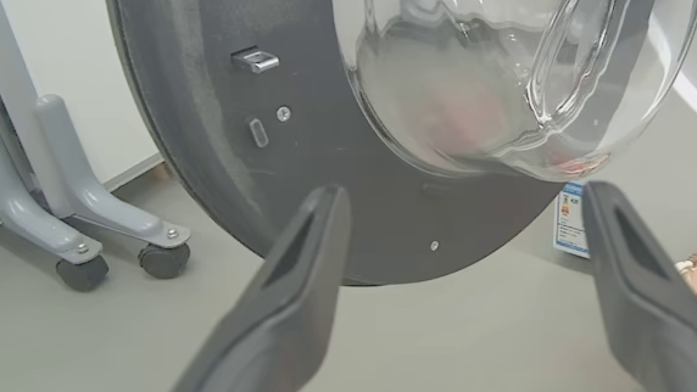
**Question:** How far back from the lens is pixel (x=100, y=345)? In cm, please. Tell me briefly.
**Answer:** The depth is 79.0 cm.

**Question:** How far back from the lens is pixel (x=160, y=60)? In cm, please. Tell me briefly.
**Answer:** The depth is 24.3 cm.

**Question:** How far back from the lens is pixel (x=573, y=391)? In cm, please. Tell me briefly.
**Answer:** The depth is 61.7 cm.

**Question:** How far back from the lens is pixel (x=461, y=208)? In cm, please. Tell me briefly.
**Answer:** The depth is 40.3 cm.

**Question:** How far back from the lens is pixel (x=120, y=302)? In cm, please. Tell me briefly.
**Answer:** The depth is 85.0 cm.

**Question:** How far back from the lens is pixel (x=5, y=297)? In cm, please. Tell me briefly.
**Answer:** The depth is 89.0 cm.

**Question:** Camera distance of pixel (x=352, y=126)? In cm, please. Tell me briefly.
**Answer:** Roughly 31.2 cm from the viewpoint.

